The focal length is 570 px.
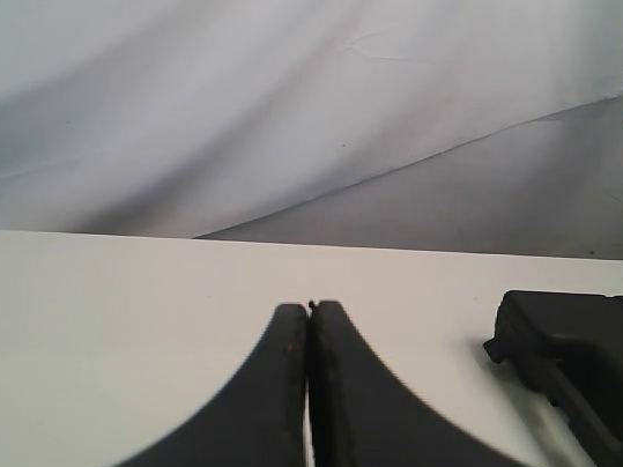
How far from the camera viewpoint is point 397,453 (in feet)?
0.21

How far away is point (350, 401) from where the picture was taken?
78 millimetres

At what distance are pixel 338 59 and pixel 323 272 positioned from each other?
12.16 inches

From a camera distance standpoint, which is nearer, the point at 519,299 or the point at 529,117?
the point at 519,299

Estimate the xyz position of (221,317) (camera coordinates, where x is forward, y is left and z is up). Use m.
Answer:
(0.571, 0.090, -0.084)

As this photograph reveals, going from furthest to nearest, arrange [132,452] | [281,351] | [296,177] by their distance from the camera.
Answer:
[296,177] → [132,452] → [281,351]

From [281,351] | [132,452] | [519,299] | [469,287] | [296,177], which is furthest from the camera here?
[296,177]

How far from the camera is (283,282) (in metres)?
0.65

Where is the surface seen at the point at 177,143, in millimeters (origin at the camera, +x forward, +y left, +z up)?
(807, 191, 128)

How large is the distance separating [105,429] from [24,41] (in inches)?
20.76

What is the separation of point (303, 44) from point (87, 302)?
436mm

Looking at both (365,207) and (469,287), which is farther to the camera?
(365,207)

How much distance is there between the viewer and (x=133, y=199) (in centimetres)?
84.0

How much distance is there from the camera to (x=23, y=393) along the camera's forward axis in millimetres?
451

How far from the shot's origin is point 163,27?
2.392 feet

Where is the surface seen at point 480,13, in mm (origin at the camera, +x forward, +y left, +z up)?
(790, -234, 306)

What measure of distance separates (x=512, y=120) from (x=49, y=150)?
68.3cm

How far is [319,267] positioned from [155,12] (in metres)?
0.39

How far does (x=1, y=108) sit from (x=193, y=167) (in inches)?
10.15

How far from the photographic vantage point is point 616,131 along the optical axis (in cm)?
91.2

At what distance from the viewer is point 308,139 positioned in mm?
842

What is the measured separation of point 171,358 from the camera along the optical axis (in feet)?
1.65

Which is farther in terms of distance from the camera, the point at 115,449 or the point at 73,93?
the point at 73,93
